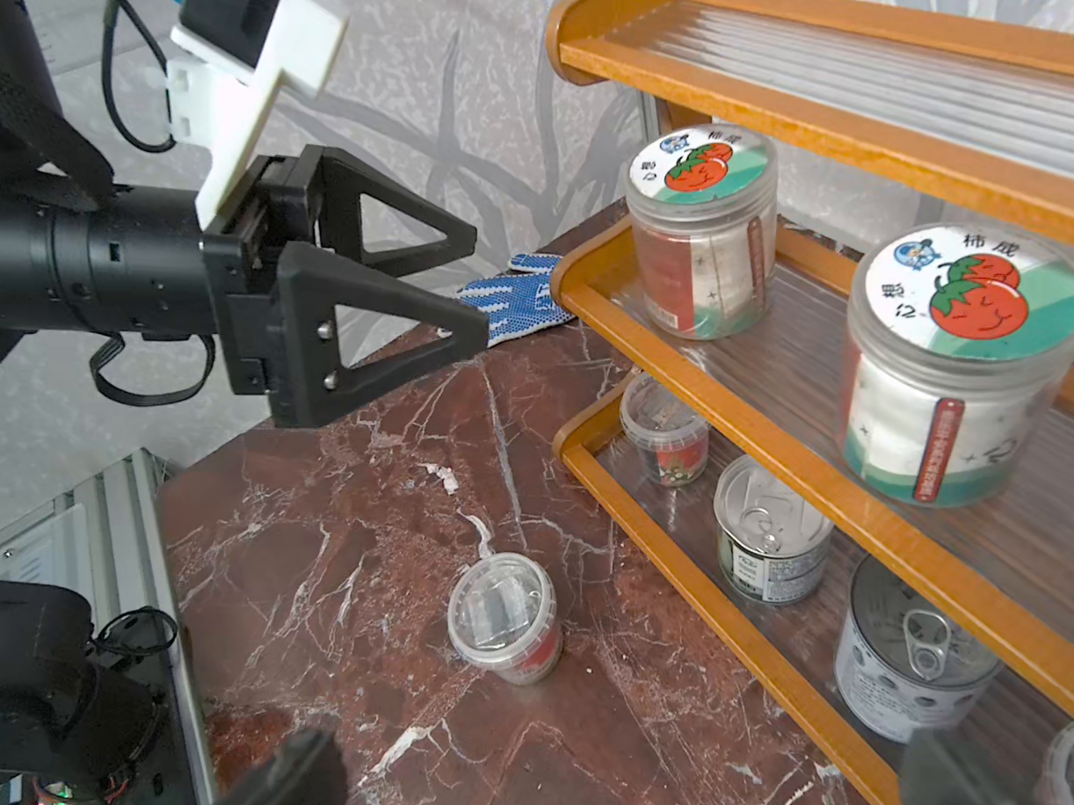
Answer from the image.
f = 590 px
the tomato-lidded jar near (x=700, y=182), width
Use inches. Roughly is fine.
about 3 inches

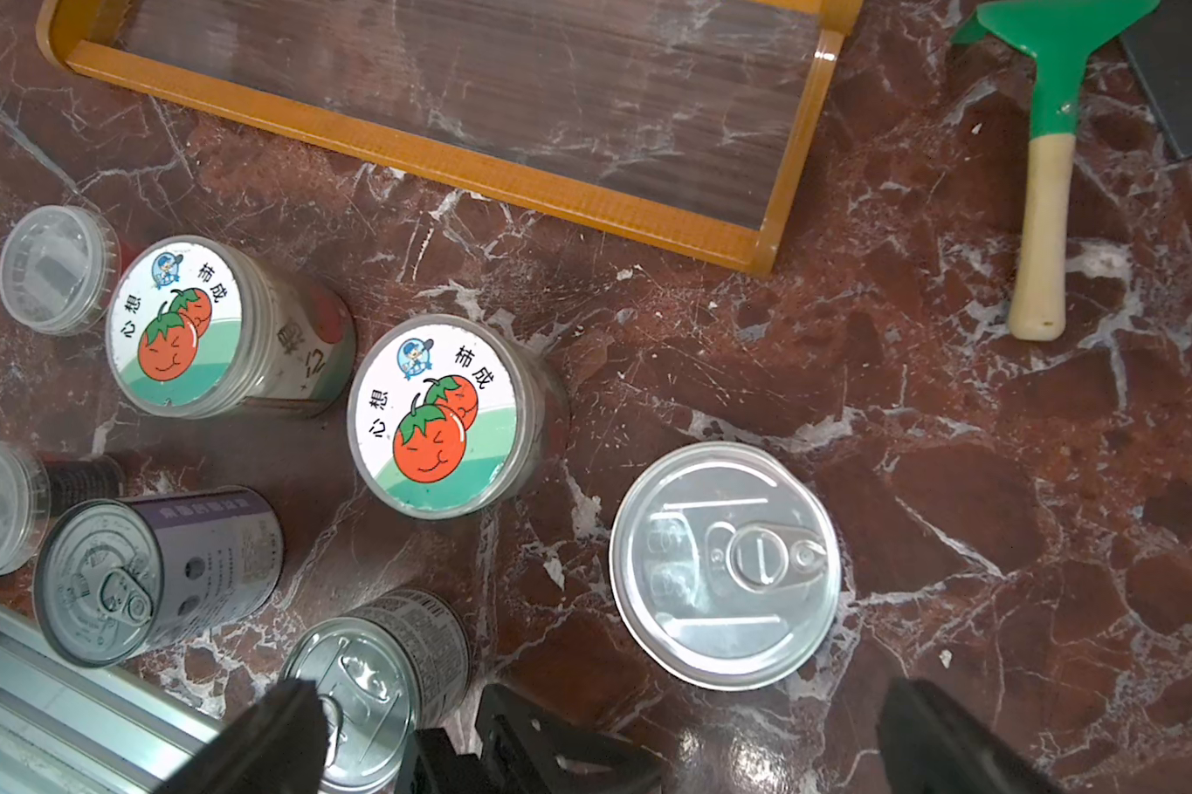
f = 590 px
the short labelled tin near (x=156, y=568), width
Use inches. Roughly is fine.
about 3 inches

